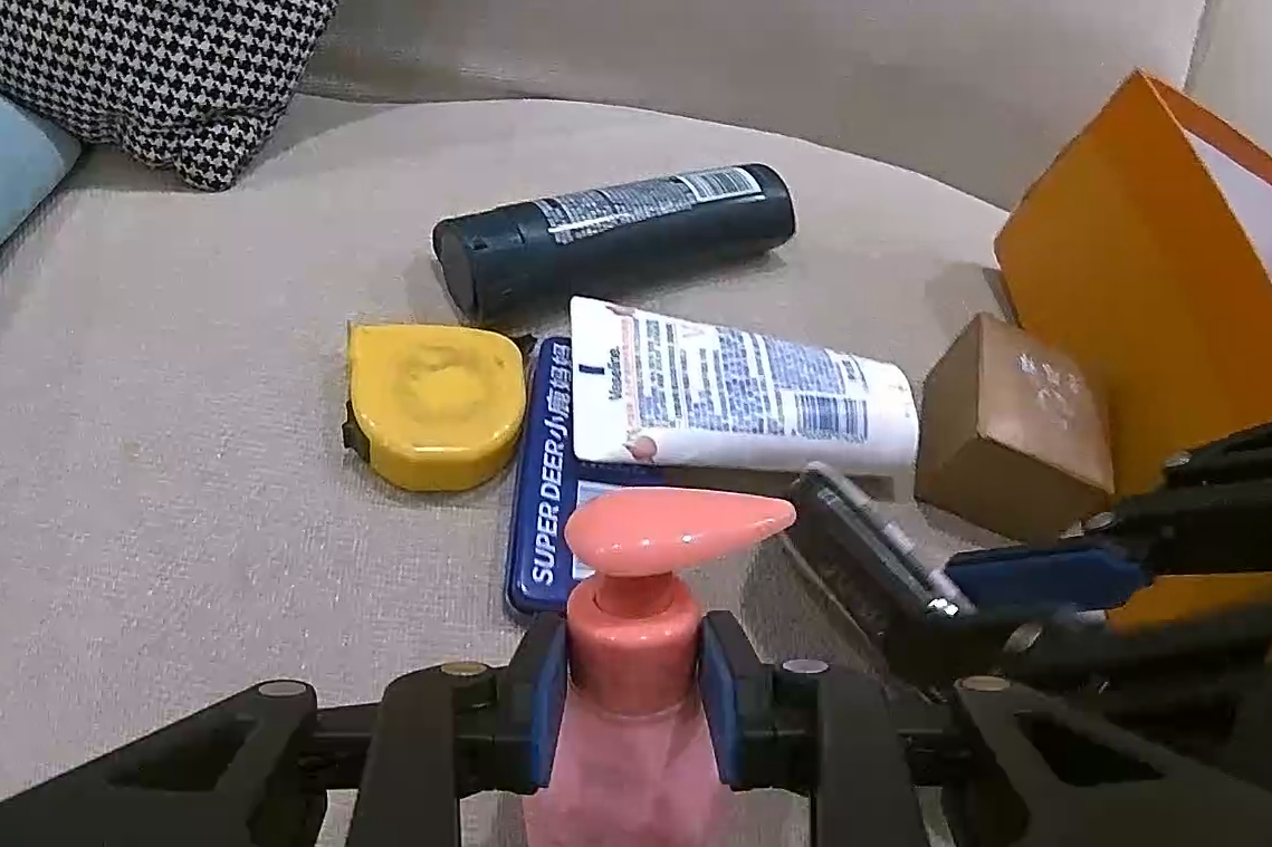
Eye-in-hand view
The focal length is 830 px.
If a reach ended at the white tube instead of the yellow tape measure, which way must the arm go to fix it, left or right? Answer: left
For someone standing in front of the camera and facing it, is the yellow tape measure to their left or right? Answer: right
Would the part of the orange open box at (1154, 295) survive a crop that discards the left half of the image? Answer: yes
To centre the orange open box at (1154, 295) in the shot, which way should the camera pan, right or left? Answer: right
